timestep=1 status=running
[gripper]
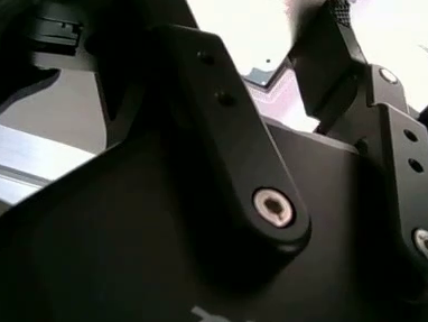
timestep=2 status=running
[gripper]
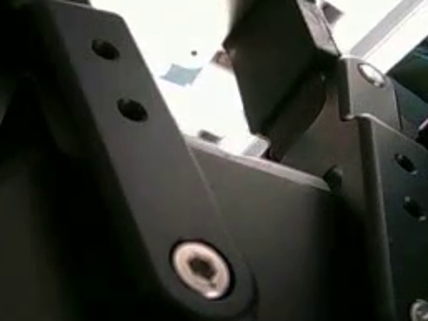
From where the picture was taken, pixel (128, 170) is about 0.076 metres away.
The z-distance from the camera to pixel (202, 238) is 0.073 metres.
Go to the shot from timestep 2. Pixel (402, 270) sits 0.088 metres from the camera.
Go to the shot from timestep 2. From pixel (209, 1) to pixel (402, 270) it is 0.093 metres.
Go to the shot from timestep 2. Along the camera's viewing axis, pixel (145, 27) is 0.159 metres out.
